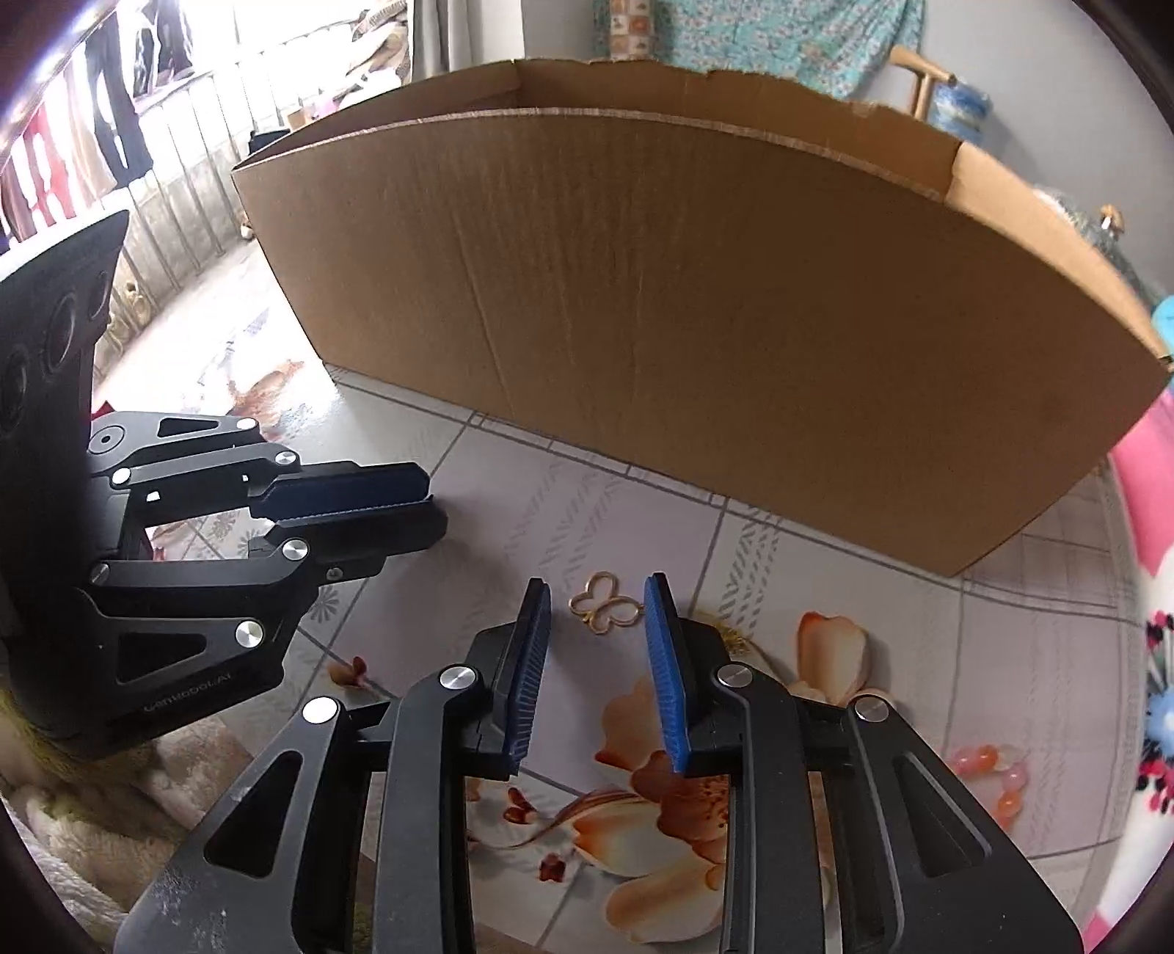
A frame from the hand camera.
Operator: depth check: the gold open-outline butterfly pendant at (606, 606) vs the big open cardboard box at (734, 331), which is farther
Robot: The gold open-outline butterfly pendant is further.
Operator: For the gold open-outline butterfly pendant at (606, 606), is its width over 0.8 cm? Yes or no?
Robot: yes
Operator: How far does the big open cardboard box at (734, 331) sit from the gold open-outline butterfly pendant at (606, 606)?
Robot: They're about 3.7 in apart.
